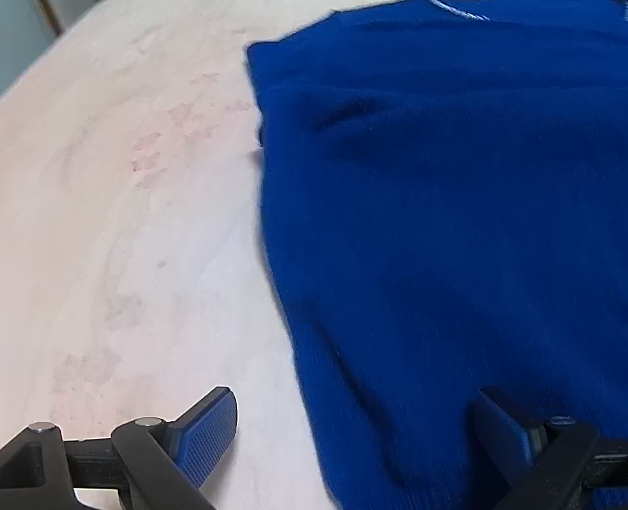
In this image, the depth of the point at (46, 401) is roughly 19.6 centimeters.
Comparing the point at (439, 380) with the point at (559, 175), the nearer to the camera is the point at (439, 380).
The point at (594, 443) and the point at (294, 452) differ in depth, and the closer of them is the point at (594, 443).
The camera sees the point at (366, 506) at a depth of 13.9 centimeters.
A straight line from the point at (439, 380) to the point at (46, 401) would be 17.4 centimeters long.
